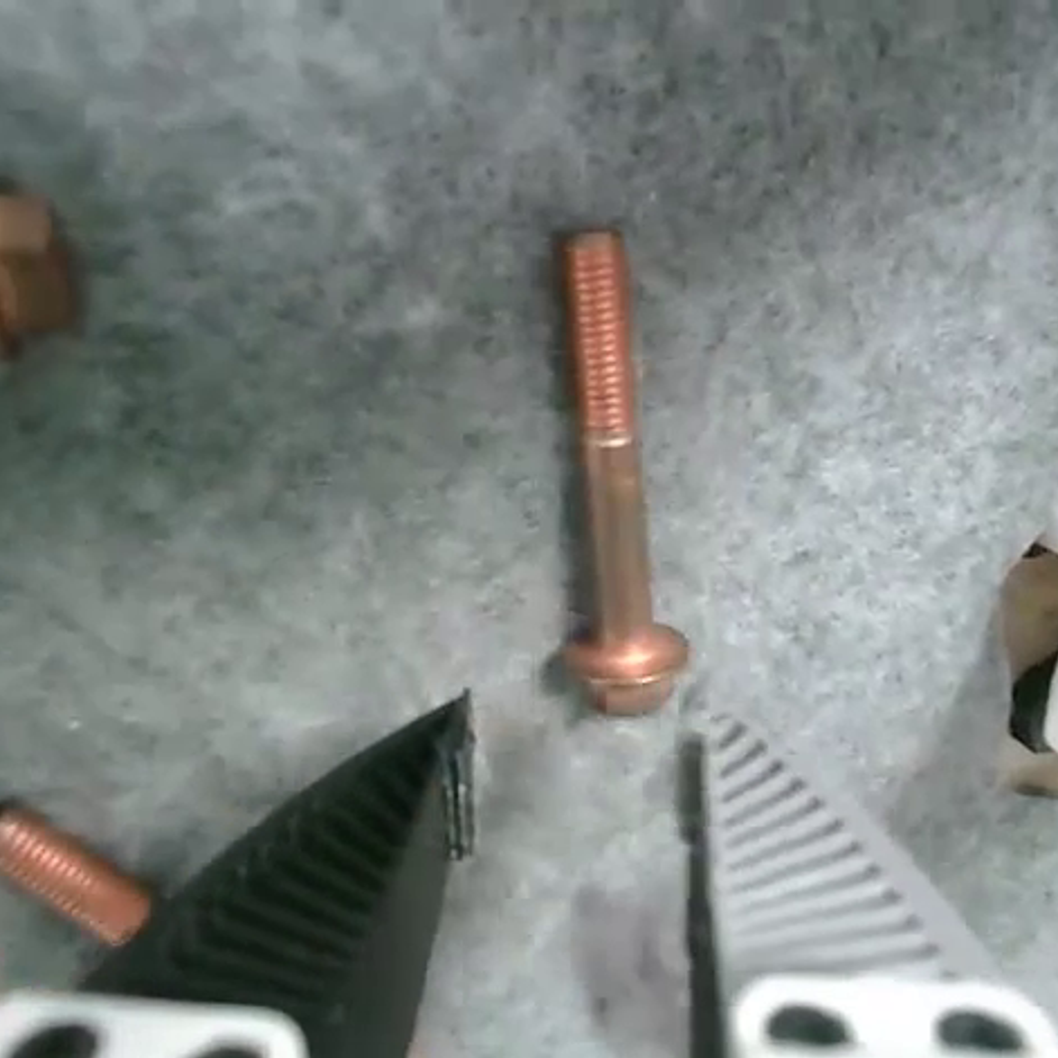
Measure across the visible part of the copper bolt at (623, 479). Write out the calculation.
Real span: about 7.4 cm
Edge pixels: (620, 236), (626, 712)
Span in pixels = sqrt((626 - 620)^2 + (712 - 236)^2) = 476 px
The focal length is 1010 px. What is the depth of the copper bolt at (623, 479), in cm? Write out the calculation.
Distance = focal length * real span / span in pixels = 1010 * 7.4 / 476 = 15.7 cm
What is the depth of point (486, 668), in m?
0.17
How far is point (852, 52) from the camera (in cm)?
13.7
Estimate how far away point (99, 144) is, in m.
0.12
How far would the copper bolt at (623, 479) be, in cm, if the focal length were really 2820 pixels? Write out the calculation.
Distance = focal length * real span / span in pixels = 2820 * 7.4 / 476 = 43.8 cm
